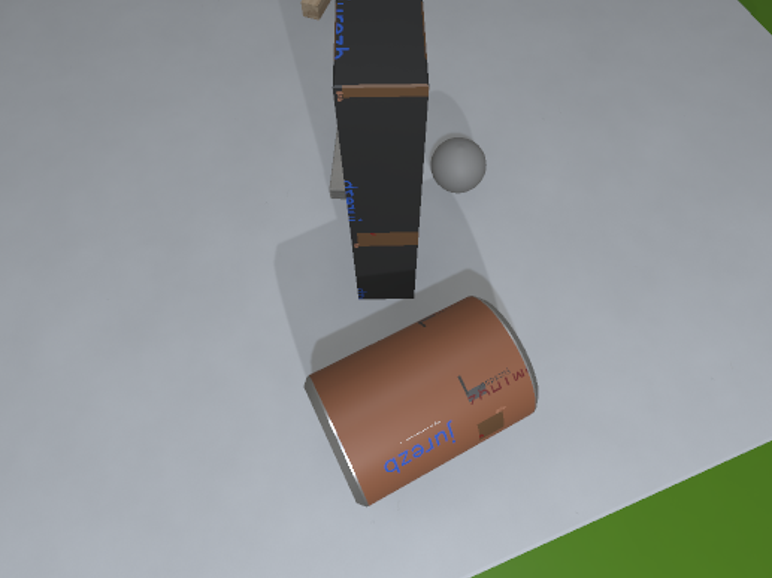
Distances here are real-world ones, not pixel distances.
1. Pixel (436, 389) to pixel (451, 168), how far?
~6.7 in
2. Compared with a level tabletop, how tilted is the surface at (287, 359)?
~0°
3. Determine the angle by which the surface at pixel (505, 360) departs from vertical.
~70°
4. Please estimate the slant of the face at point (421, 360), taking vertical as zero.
~79°
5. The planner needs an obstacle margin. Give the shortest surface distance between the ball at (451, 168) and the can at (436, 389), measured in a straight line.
~3.8 in
